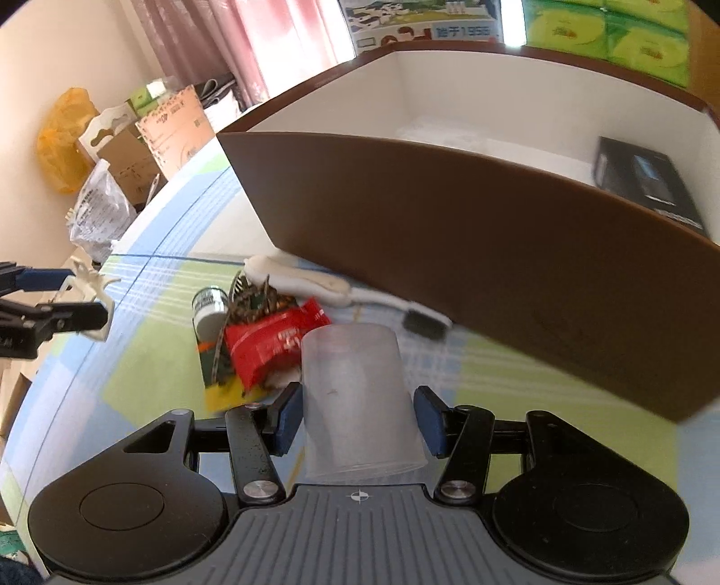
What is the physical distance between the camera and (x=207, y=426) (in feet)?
0.279

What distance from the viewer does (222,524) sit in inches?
1.79

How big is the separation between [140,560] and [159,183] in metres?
1.273

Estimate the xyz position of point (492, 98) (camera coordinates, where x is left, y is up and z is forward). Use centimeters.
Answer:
(-14.0, 22.4, 28.2)

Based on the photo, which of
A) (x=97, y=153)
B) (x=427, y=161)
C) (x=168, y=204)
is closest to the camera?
(x=427, y=161)

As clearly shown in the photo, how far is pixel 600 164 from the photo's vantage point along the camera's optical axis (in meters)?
0.226

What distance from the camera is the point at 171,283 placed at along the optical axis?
0.313 metres

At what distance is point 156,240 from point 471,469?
17.52 inches

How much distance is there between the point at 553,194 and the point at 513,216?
2.1 centimetres

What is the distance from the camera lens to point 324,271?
0.867 ft

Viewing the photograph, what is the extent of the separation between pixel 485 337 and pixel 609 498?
0.159 m

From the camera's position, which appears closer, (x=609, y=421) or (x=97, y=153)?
(x=609, y=421)

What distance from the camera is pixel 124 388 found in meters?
0.244

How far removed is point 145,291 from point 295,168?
0.253 meters

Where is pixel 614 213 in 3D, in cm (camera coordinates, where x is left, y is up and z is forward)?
(-8.5, 3.2, 8.4)

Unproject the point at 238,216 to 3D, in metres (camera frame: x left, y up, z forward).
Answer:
(0.135, 0.106, 0.350)

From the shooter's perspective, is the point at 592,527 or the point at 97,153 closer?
the point at 592,527

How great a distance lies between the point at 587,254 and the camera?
104mm

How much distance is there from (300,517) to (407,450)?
6.7 centimetres

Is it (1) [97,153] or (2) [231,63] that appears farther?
(2) [231,63]

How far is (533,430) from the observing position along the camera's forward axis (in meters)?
0.076

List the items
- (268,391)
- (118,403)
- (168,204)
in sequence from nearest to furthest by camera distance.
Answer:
(268,391), (118,403), (168,204)

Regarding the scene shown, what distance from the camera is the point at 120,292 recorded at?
33.4 centimetres
